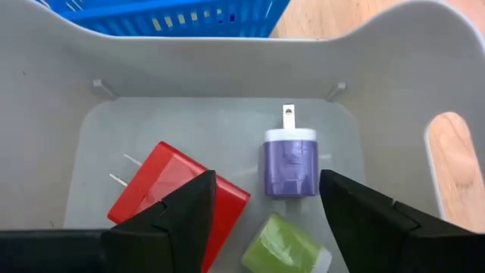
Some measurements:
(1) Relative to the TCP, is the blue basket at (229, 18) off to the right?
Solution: no
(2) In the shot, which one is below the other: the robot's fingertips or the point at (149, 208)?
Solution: the point at (149, 208)
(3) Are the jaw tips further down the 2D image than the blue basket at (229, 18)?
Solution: yes
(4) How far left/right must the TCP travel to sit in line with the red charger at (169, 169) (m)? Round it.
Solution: 0.05 m left
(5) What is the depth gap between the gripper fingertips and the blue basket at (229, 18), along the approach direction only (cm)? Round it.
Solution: 5 cm
